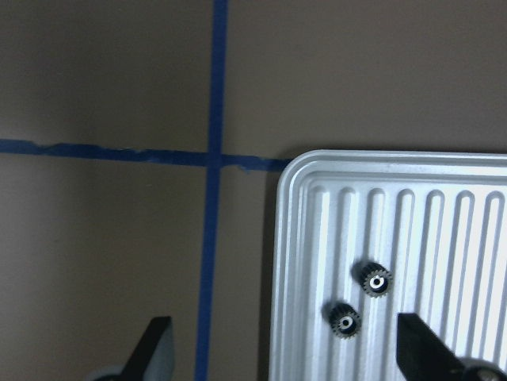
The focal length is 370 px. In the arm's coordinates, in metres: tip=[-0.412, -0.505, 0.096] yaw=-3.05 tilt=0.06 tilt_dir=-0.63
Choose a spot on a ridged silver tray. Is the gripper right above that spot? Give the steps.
Ridged silver tray: at (423, 214)
Going straight down, the gripper lands at: (278, 259)
Offset right in the picture ≈ 0.102 m
Offset up in the picture ≈ 0.032 m
Picture right, in the arm's axes = (cos(yaw), sin(yaw)) = (cos(-3.05), sin(-3.05)) = (-0.996, -0.091)
Picture up, in the arm's axes = (-sin(yaw), cos(yaw)) = (0.091, -0.996)
Move = offset right × picture right + offset up × picture up = 0.102 × (-0.996, -0.091) + 0.032 × (0.091, -0.996) = (-0.099, -0.041) m
Goal = tip + move = (-0.412, -0.505) + (-0.099, -0.041) = (-0.511, -0.546) m
Length of the move = √((-0.099)² + (-0.041)²) = 0.107 m
Lined up (within 0.02 m)? 0.107 ≥ 0.02, so no
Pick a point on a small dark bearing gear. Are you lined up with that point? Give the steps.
Small dark bearing gear: at (344, 319)
Going straight down, the gripper lands at: (278, 259)
Offset right in the picture ≈ 0.045 m
Offset up in the picture ≈ -0.042 m
Picture right, in the arm's axes = (cos(yaw), sin(yaw)) = (cos(-3.05), sin(-3.05)) = (-0.996, -0.091)
Picture up, in the arm's axes = (-sin(yaw), cos(yaw)) = (0.091, -0.996)
Move = offset right × picture right + offset up × picture up = 0.045 × (-0.996, -0.091) + (-0.042) × (0.091, -0.996) = (-0.049, 0.038) m
Goal = tip + move = (-0.412, -0.505) + (-0.049, 0.038) = (-0.461, -0.467) m
Length of the move = √((-0.049)² + 0.038²) = 0.062 m
Lined up (within 0.02 m)? 0.062 ≥ 0.02, so no
